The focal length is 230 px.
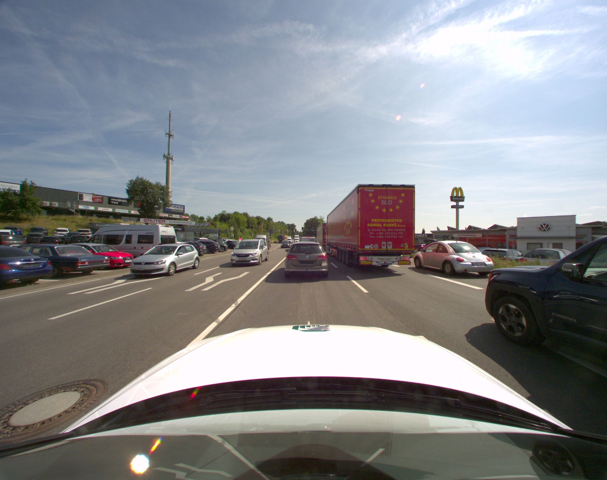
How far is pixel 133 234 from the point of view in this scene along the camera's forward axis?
15016 millimetres

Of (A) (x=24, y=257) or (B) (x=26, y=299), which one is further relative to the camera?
(A) (x=24, y=257)

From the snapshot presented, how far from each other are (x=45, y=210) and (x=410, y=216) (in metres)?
83.6

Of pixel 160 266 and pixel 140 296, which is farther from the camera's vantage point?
pixel 160 266

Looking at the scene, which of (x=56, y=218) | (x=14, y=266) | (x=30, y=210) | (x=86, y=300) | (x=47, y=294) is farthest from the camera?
(x=56, y=218)

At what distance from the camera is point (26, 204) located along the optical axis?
4606 cm

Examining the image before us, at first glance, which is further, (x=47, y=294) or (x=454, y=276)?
(x=454, y=276)

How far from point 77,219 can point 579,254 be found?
257 feet

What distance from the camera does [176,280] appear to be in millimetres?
9255

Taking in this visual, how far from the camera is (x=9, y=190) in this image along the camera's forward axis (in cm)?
4500

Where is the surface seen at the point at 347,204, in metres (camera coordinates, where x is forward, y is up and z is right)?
(12.70, 1.91, 2.20)

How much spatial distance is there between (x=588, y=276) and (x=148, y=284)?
35.0 feet

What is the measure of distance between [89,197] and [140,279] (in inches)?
3018

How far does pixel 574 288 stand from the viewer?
2.56m

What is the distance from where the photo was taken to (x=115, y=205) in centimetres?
6738

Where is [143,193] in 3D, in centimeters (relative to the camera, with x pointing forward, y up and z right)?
(5512, 1085, -3988)

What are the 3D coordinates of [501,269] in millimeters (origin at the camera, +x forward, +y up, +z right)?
(3676, -498, 3129)

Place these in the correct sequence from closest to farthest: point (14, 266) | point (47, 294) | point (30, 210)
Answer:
point (47, 294), point (14, 266), point (30, 210)

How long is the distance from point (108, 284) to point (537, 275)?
464 inches

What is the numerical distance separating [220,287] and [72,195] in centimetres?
8043

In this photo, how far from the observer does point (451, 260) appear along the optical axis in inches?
383

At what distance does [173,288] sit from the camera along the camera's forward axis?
7395 millimetres

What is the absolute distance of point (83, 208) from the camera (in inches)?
2377
